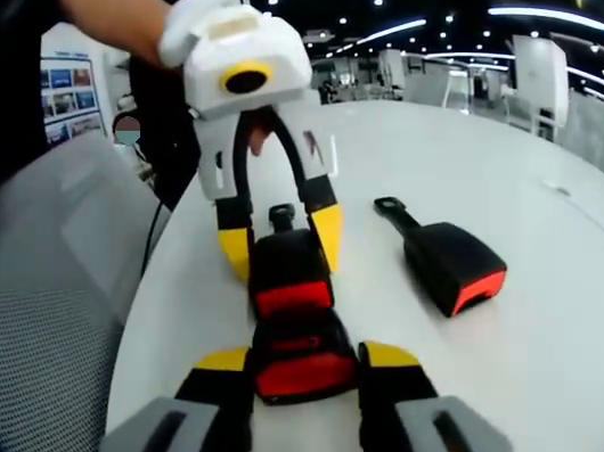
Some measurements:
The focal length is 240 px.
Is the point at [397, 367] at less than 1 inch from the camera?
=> Nope
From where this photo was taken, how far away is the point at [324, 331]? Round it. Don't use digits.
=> Four inches
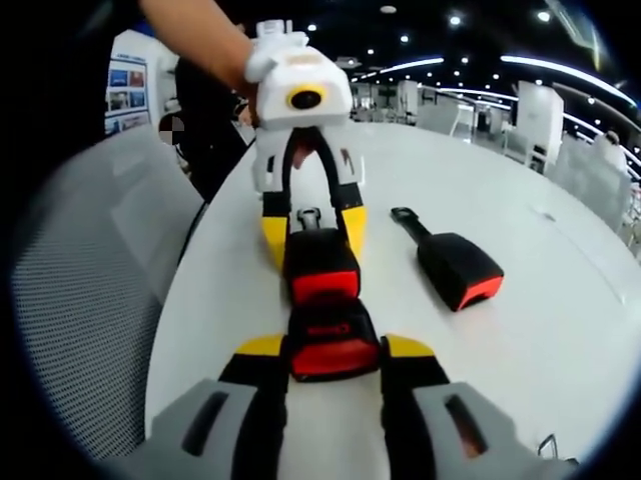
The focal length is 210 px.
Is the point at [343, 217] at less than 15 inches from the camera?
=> Yep
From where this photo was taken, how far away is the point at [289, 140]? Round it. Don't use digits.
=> Six inches
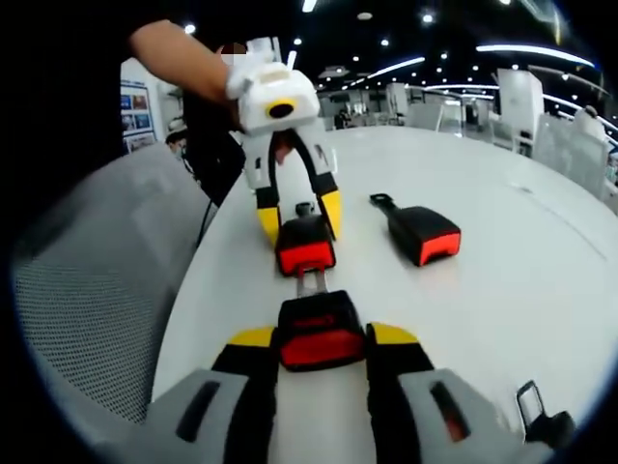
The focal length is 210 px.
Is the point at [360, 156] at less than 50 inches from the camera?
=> Yep
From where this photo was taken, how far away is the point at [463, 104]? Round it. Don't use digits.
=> One hundred forty-five inches
